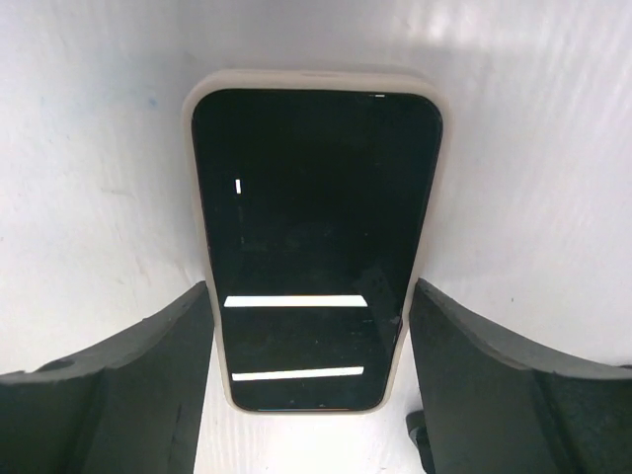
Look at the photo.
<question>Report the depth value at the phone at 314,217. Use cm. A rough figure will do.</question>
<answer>From where the picture was taken, the phone at 314,217 is about 12 cm away.</answer>
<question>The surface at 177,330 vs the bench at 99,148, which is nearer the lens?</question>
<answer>For the surface at 177,330 versus the bench at 99,148, closer to the camera is the surface at 177,330.</answer>
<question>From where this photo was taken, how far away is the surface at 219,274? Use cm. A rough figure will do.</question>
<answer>The camera sees the surface at 219,274 at a depth of 13 cm.</answer>
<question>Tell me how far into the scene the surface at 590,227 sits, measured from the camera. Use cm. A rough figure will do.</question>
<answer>The estimated depth of the surface at 590,227 from the camera is 13 cm.</answer>
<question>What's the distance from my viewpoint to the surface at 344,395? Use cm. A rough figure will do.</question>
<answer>The z-distance from the camera to the surface at 344,395 is 17 cm.</answer>
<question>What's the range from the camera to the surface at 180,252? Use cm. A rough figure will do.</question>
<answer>The camera sees the surface at 180,252 at a depth of 15 cm.</answer>
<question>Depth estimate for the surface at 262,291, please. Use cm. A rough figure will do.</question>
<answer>The surface at 262,291 lies at roughly 13 cm from the camera.</answer>
